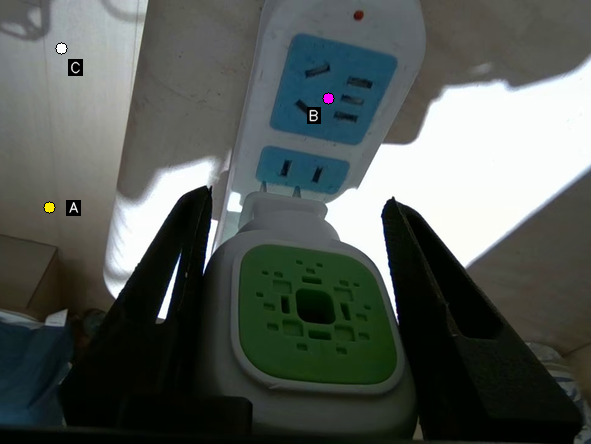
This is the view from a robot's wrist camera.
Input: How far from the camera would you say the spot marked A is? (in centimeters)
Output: Roughly 124.9 cm from the viewpoint.
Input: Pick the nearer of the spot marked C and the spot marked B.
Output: That would be the spot marked B.
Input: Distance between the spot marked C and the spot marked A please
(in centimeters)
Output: roughly 55.9 cm
